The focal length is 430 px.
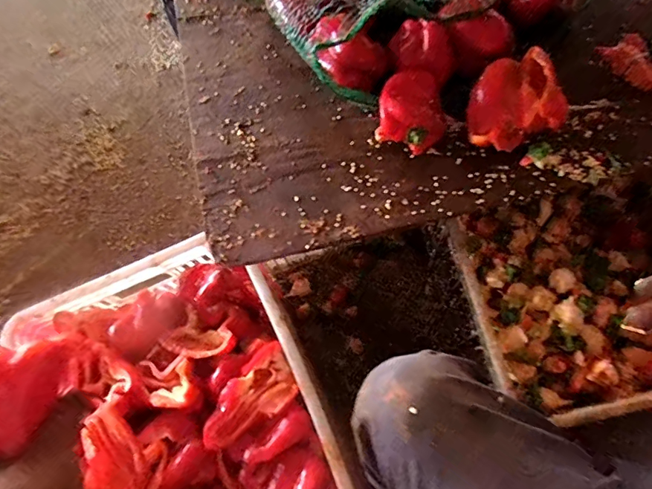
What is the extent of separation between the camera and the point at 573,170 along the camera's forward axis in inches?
22.60

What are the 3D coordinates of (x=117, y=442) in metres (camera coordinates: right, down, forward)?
(-0.252, 0.241, 0.546)

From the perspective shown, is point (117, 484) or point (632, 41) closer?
point (117, 484)

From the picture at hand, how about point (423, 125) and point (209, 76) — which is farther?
point (209, 76)

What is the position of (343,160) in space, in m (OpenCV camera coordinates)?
(0.025, -0.116, 0.601)

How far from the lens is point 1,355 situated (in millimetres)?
376

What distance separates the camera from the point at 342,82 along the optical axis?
0.59 metres

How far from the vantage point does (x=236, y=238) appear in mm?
565

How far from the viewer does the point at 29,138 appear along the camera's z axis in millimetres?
1126

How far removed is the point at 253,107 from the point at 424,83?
247mm

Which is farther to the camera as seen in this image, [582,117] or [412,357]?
[582,117]

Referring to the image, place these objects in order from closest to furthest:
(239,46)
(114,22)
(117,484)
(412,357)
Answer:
(412,357) → (117,484) → (239,46) → (114,22)

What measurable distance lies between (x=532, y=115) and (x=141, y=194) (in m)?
0.86

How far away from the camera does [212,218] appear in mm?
577

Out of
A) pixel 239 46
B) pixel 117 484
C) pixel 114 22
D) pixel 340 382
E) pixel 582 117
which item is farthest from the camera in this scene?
pixel 114 22

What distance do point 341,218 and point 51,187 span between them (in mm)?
831

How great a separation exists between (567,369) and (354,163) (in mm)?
408

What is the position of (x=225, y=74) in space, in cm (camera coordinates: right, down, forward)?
(-15.0, -25.6, 66.7)

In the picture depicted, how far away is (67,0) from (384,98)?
1.25 metres

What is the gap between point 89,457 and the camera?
531 mm

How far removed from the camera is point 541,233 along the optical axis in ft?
2.19

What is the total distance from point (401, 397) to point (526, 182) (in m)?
0.35

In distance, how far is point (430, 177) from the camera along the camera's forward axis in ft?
1.90
